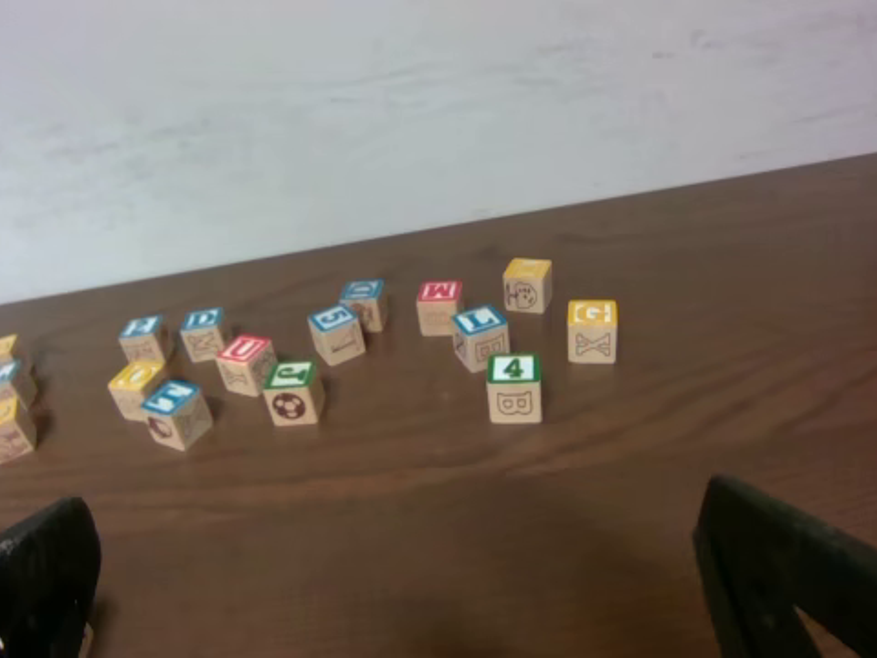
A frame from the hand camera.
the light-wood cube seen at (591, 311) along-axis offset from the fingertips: 0.282 metres
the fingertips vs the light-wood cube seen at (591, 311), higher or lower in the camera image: Lower
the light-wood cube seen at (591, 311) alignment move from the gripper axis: Right: 0.132 metres, then down: 0.079 metres
